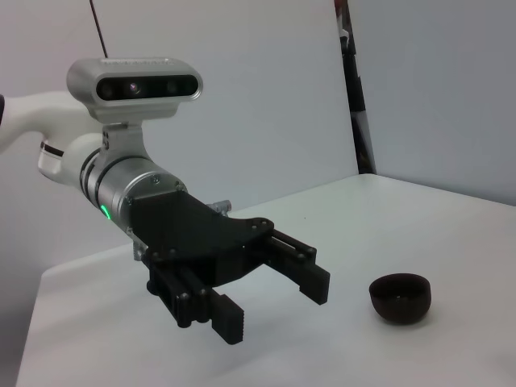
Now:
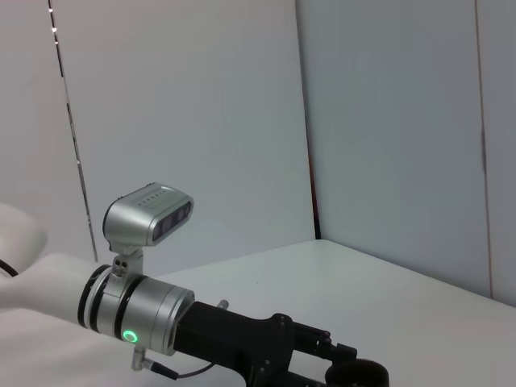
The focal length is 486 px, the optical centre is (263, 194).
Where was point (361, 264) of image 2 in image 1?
[408, 193]
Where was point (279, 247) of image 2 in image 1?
[322, 185]
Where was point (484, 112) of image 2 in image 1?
out of view
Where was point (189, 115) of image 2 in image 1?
[223, 57]
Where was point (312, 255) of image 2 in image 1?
[357, 189]
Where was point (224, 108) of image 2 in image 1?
[258, 46]
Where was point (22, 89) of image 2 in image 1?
[59, 43]
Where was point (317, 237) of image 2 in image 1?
[361, 172]
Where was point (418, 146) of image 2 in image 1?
[463, 64]
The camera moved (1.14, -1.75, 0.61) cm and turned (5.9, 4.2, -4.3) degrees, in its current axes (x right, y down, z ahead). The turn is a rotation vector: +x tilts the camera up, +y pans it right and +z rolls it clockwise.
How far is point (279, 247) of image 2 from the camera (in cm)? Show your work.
In image 1: (322, 185)
Lens distortion: small
Without the rotation = (322, 185) rotated by (-5.9, -4.2, 4.3) degrees = (285, 238)
Disparity in y = 238 - 247 = -9 px, too small to triangulate
Depth ~ 92.4 cm
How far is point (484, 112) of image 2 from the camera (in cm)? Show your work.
In image 1: out of view, so can't triangulate
Depth ~ 56.4 cm
